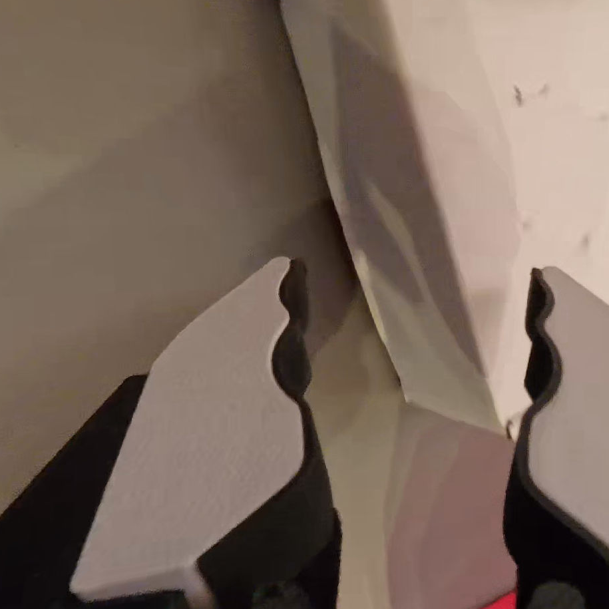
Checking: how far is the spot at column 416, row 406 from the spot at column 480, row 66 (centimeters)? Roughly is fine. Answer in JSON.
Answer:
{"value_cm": 12}
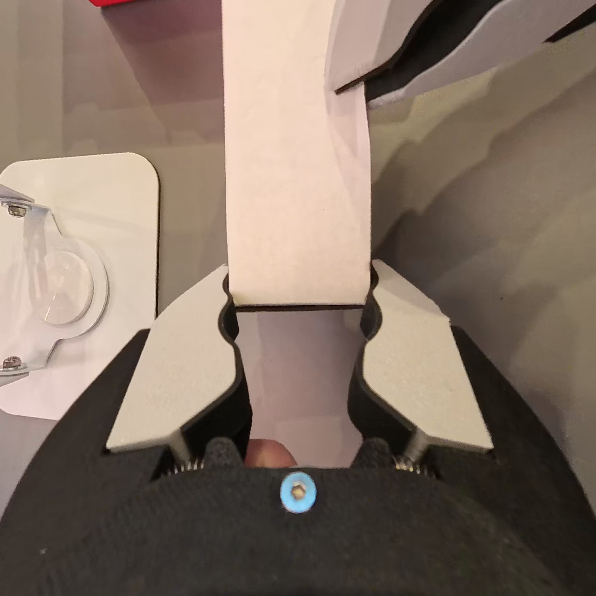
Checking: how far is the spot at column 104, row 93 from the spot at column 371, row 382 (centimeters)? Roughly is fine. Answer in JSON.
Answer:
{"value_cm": 32}
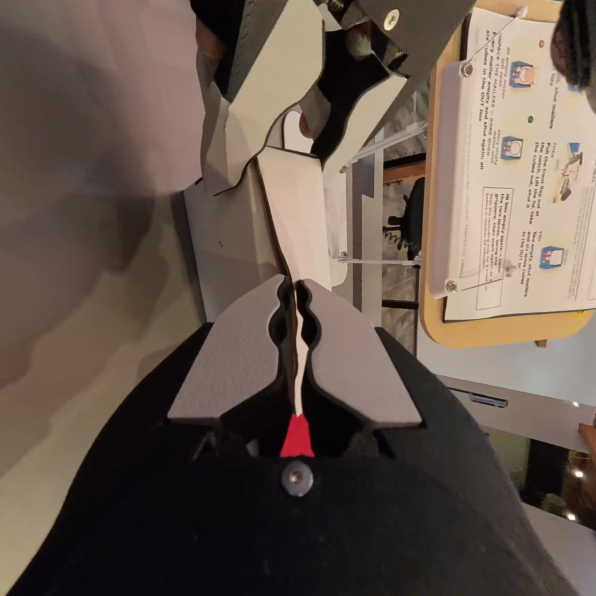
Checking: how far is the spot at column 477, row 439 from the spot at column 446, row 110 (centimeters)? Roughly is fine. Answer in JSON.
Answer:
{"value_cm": 29}
